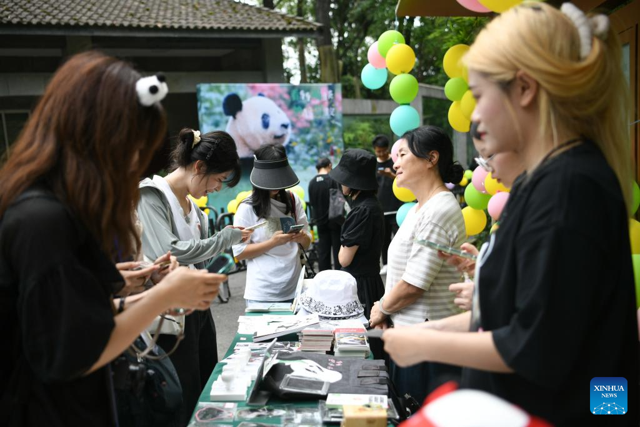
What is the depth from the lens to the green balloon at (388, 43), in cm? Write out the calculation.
Edge pixels: (378, 51), (402, 34)
Actual size across the view ≈ 24.7 cm
Size in pixels = √((402 − 378)² + (51 − 34)²) = 29 px
Focal length ≈ 490 px
Depth = focal length × actual size / size in pixels = 490 × 24.7 / 29 = 417.3 cm
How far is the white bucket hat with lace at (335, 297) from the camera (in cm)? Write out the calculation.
Edge pixels: (298, 306), (363, 307)
Actual size across the view ≈ 35.3 cm
Size in pixels = √((363 − 298)² + (307 − 306)²) = 65 px
Depth = focal length × actual size / size in pixels = 490 × 35.3 / 65 = 266.1 cm
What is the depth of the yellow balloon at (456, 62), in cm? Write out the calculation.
Edge pixels: (458, 44), (458, 77)
Actual size across the view ≈ 24.0 cm
Size in pixels = 77 − 44 = 33 px
Depth = focal length × actual size / size in pixels = 490 × 24.0 / 33 = 356.4 cm
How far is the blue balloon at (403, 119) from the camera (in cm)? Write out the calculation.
Edge pixels: (390, 127), (418, 111)
Actual size across the view ≈ 27.1 cm
Size in pixels = √((418 − 390)² + (127 − 111)²) = 32 px
Depth = focal length × actual size / size in pixels = 490 × 27.1 / 32 = 415.0 cm
